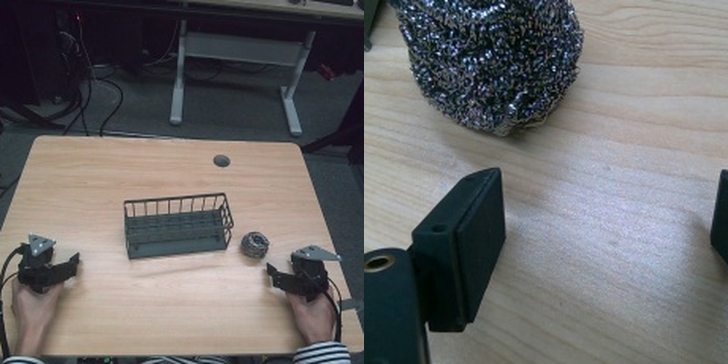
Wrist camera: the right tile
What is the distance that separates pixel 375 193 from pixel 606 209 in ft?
0.251

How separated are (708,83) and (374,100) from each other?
0.131m

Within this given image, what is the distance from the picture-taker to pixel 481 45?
9.3cm

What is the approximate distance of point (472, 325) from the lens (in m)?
0.098

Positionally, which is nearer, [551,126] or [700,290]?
[700,290]

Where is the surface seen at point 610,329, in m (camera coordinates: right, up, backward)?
(0.018, -0.041, -0.094)

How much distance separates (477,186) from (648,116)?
2.91 inches

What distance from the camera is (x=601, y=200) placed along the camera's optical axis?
11.2 centimetres

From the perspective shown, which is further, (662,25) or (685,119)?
(662,25)

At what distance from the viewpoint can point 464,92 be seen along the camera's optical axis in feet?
0.343

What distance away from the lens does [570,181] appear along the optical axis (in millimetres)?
116

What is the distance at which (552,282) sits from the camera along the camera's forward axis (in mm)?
101

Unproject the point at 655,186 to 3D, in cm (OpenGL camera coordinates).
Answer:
(3.7, -0.1, -11.3)

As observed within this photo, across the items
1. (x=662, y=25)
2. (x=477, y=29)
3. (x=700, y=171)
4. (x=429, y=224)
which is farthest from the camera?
(x=662, y=25)

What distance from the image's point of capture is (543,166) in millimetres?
119

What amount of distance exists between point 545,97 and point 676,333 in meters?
0.080

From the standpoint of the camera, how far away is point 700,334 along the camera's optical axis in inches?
3.57

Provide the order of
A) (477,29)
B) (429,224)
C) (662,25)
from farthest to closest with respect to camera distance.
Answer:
(662,25) → (477,29) → (429,224)

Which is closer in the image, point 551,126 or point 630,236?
point 630,236

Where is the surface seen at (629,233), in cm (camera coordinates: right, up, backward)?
(2.6, -1.6, -10.6)

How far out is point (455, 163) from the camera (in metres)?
0.123

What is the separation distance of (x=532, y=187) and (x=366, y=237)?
5.4 cm
